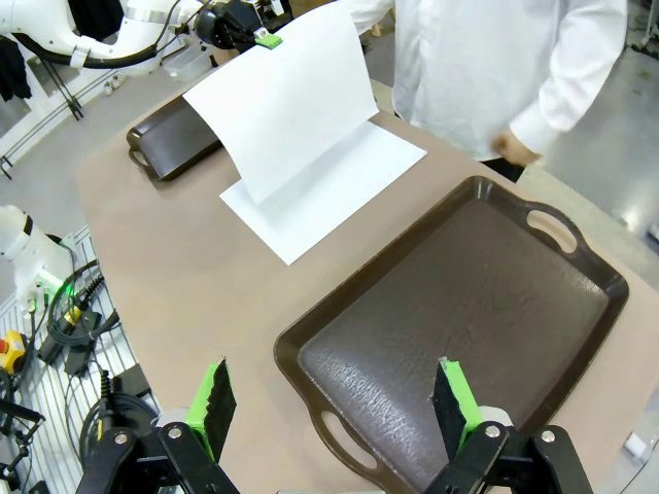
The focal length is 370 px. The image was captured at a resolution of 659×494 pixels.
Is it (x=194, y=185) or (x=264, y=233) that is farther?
(x=194, y=185)

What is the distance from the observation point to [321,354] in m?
0.429

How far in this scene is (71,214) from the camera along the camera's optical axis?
216.7 cm

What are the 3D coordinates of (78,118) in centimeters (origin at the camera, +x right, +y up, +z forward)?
(-266.6, 144.0, 308.2)

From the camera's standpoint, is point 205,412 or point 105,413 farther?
point 105,413

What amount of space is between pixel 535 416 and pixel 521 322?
11.5cm

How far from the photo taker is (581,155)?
5.352 feet

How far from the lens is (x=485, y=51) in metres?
0.538

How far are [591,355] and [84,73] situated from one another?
14.851 ft

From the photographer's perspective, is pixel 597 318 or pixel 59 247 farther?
pixel 59 247

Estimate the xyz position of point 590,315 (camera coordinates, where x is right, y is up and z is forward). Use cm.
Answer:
(32.4, -7.5, 38.3)

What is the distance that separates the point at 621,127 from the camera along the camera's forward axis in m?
1.712

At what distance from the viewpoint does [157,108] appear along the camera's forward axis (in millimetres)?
864

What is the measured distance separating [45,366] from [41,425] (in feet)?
0.465

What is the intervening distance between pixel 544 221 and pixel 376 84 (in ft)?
6.801

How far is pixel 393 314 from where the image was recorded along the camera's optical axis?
0.441m

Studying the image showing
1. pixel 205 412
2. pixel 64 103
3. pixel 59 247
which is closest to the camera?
pixel 205 412

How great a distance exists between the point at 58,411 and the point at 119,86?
3.832 m

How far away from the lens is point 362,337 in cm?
43.2

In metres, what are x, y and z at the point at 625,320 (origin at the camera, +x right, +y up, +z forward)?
(0.383, -0.085, 0.371)

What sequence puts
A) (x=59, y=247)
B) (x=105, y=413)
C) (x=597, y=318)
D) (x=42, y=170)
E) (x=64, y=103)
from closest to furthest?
(x=597, y=318) → (x=105, y=413) → (x=59, y=247) → (x=42, y=170) → (x=64, y=103)

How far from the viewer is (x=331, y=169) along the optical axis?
60.7cm

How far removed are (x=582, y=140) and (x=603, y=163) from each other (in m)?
0.195
